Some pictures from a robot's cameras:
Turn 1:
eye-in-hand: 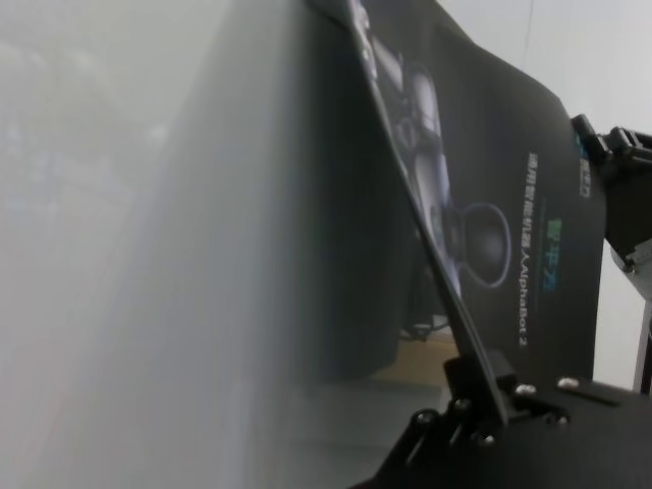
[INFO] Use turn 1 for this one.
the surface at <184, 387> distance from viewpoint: 10.1 in
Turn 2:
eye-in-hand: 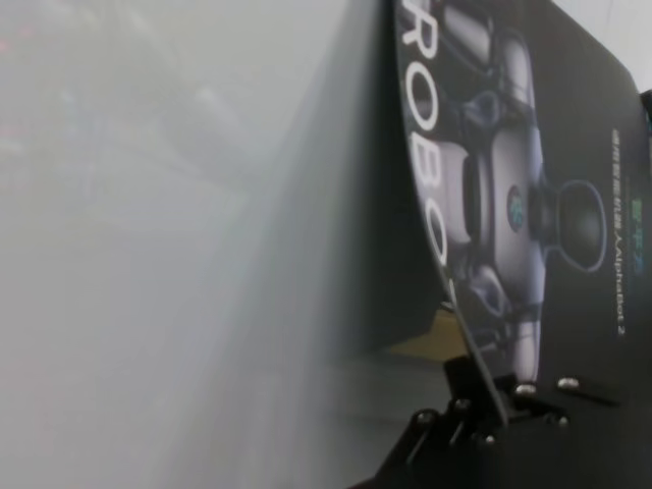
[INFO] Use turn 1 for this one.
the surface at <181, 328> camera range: 9.9 in
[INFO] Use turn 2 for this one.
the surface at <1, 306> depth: 7.5 in
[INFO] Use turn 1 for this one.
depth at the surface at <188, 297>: 9.9 in
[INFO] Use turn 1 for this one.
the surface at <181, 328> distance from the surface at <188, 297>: 0.5 in
